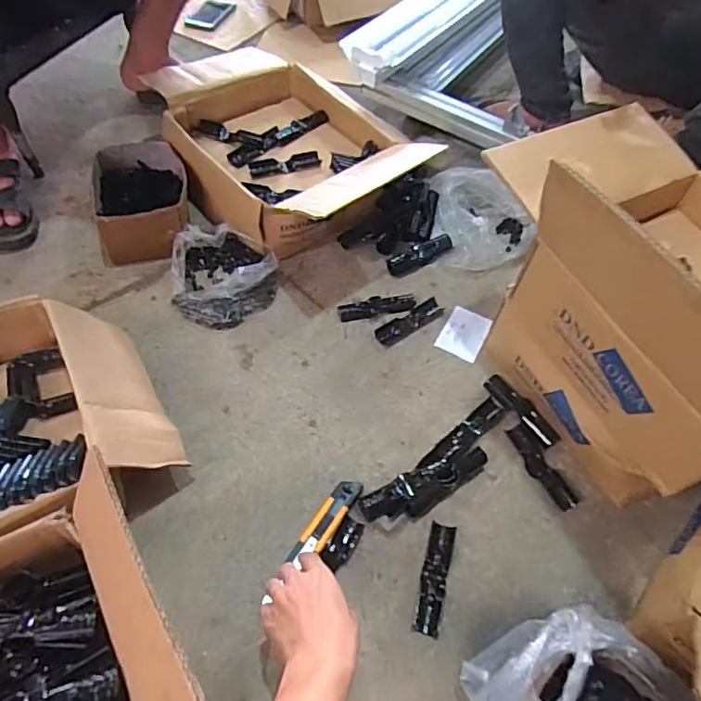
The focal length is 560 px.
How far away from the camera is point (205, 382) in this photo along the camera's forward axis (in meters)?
0.823

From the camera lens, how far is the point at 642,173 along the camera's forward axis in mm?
703

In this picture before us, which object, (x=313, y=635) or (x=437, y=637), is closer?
(x=313, y=635)

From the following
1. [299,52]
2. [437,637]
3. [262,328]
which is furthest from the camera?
[299,52]

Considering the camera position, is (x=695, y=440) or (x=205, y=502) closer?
(x=695, y=440)

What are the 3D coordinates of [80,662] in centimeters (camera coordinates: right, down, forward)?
(-23.3, 26.9, 48.1)

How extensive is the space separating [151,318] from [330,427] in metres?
0.343

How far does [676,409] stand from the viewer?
0.563 meters

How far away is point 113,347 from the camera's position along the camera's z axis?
0.754 meters

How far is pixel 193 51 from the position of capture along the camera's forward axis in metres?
1.372

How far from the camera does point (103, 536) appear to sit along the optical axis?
476mm

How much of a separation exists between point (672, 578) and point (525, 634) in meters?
0.174

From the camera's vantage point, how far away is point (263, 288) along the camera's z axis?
36.53 inches

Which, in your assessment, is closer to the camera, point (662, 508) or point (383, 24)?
point (662, 508)

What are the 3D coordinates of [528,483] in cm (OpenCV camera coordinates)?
(23.9, 17.9, 75.2)

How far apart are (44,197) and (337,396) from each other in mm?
673

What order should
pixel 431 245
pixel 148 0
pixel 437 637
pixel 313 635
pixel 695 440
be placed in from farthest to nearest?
pixel 148 0 → pixel 431 245 → pixel 437 637 → pixel 695 440 → pixel 313 635

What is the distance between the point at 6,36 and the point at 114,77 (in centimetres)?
42.1

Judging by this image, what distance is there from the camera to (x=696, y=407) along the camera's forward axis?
1.757 feet

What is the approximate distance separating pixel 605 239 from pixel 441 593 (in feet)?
1.437

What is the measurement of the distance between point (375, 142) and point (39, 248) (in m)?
0.622

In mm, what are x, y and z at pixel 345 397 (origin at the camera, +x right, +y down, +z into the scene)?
(-7, 69, 820)

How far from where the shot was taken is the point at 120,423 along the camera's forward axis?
0.649 metres
